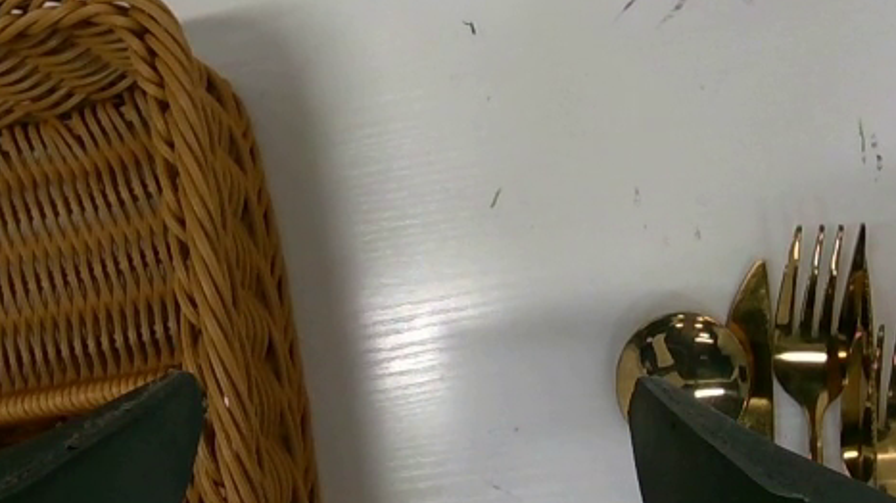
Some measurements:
Prompt: How far forward of the tool tip is the fork at (810, 348), along the tool axis?
Response: 5.5 centimeters

Prompt: Estimate how far from the lens the spoon at (682, 348) is.
Response: 21.4 centimeters

Prompt: I need to center on the fork at (810, 348). Shift left or right?
Response: right

Prompt: For alignment with the spoon at (682, 348), would you move the gripper left or right?
Response: right

Prompt: Fingertips to the wicker tray at (43, 223): how far?
Response: 20.7 centimeters

